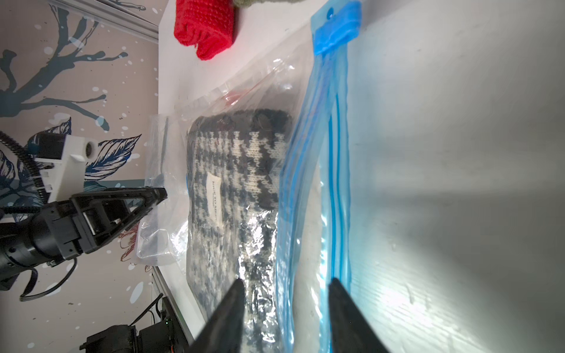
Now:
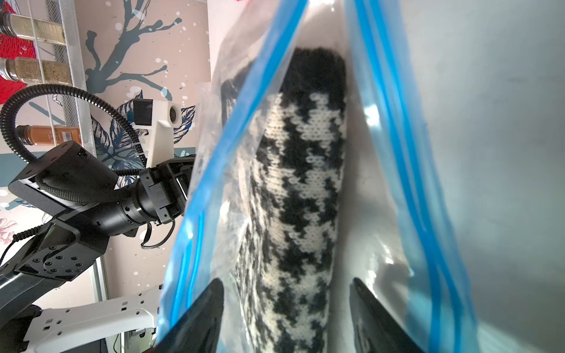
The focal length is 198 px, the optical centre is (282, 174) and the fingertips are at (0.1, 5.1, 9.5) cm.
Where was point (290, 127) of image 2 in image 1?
[263, 150]
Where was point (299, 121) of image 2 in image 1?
[268, 147]
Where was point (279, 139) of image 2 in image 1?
[256, 157]
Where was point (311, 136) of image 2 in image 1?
[275, 156]
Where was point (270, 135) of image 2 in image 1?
[250, 155]
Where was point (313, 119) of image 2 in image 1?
[276, 146]
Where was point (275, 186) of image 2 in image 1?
[251, 187]
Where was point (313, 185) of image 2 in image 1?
[276, 185]
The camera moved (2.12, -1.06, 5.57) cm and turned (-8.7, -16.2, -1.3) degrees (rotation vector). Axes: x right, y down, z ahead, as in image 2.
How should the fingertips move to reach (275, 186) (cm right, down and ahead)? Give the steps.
Match in image 1: (251, 187)
Lens distortion: small
Corrected for the turn = (251, 187) rotated by (8.7, 16.2, 1.3) degrees = (308, 157)
Parallax in x = 308 − 275 = 33 px
Pixels from centre = 308 − 282 = 26 px
Depth = (focal length × move right − pixels from centre × move ahead) / parallax = (198 × 2.12 − 26 × 5.57) / 33 = (419.76 − 144.82) / 33 = 274.94 / 33 = 8.3 cm
Right of the camera = (x − centre x) × depth / focal length = (275 − 282) × 8.3 / 198 = -0.3 cm
Down from the camera = (y − centre y) × depth / focal length = (186 − 174) × 8.3 / 198 = 0.5 cm
From the fingertips = (right, down, depth) − fingertips = (-0.3, 0.5, 8.3) − (0.1, 5.1, 9.5) = (-0.4, -4.6, -1.2) cm
Between the fingers? no
